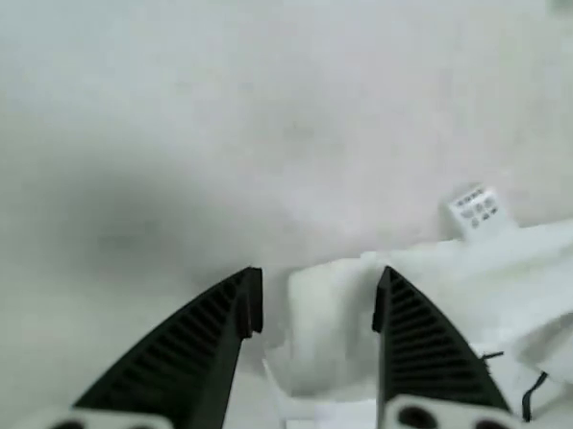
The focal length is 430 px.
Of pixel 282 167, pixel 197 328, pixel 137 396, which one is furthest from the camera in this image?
pixel 282 167

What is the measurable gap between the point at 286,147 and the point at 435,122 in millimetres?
45

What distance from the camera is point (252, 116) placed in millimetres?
126

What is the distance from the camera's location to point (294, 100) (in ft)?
0.407

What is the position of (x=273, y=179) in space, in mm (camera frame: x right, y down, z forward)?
(-4, -11, 136)

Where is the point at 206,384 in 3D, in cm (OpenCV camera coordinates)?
(-1.6, 3.4, 8.7)

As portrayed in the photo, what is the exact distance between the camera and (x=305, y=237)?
148 mm

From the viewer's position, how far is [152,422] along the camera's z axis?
72 millimetres

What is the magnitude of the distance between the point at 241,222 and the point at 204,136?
0.031m

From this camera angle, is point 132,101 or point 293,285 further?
point 293,285

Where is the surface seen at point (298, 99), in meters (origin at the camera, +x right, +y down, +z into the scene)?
(0.003, -0.033, 0.124)

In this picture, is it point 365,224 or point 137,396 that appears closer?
point 137,396

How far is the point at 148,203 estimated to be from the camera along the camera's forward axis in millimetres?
137

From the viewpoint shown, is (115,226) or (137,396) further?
(115,226)

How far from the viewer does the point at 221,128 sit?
12.7cm

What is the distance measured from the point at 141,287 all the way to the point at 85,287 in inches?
0.77

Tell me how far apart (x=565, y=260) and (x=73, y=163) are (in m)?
0.166

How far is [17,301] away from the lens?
0.507ft

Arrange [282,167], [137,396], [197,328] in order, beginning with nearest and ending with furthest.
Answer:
[137,396], [197,328], [282,167]

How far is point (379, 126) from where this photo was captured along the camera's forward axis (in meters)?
0.130

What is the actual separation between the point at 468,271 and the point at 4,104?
15.6cm

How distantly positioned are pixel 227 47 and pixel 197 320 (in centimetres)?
7.1

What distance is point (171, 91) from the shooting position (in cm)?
12.1
